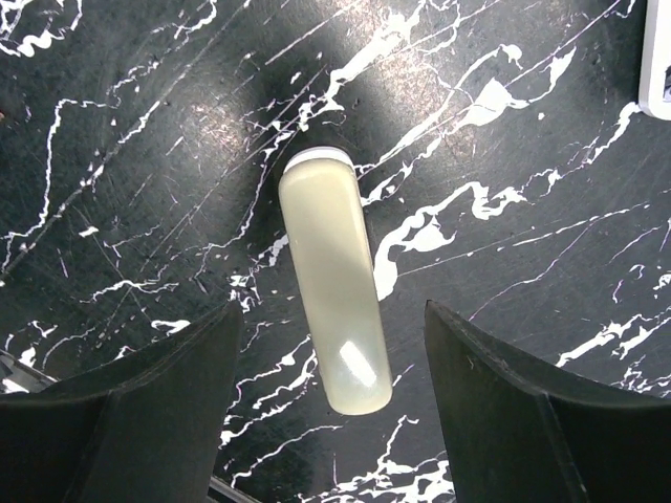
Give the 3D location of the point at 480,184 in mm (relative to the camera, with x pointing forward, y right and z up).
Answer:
(180, 64, 31)

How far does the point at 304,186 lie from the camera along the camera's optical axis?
138mm

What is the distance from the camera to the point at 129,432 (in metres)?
0.069

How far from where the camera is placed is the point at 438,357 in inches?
5.10

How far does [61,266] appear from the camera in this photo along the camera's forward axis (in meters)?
0.191

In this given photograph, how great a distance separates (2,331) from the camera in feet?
0.674

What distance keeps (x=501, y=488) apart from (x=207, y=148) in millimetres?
153

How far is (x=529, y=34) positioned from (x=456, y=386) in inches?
5.26

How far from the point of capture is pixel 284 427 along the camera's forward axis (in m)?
0.243

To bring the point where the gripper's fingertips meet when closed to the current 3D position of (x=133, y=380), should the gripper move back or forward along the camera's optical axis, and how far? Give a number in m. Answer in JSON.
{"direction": "back", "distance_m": 0.074}

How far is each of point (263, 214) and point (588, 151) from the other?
0.471 ft

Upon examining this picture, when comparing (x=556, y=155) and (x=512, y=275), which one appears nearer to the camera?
(x=556, y=155)

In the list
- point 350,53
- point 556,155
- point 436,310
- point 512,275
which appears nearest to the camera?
point 436,310

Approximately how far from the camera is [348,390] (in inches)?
6.40

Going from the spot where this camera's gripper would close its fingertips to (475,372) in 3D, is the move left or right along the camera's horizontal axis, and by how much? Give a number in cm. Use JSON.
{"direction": "right", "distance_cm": 3.4}

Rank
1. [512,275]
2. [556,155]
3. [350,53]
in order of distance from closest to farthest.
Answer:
[350,53] → [556,155] → [512,275]

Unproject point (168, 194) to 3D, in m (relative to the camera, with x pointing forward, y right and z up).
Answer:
(0.177, -0.072, 0.026)

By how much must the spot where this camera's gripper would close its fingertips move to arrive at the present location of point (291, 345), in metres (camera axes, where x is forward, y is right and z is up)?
(0.066, -0.022, -0.027)

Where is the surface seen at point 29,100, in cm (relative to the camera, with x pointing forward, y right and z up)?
(15.8, -11.9, 6.1)

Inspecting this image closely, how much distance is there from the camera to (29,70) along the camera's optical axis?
153 mm

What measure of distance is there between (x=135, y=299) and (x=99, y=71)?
4.02 inches

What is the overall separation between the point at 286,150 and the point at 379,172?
40mm

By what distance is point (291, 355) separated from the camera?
0.718 feet

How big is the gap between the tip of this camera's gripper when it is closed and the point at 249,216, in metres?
0.062

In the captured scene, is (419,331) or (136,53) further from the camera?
(419,331)

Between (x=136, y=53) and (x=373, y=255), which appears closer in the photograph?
(x=136, y=53)

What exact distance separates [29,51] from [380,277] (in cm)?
16.7
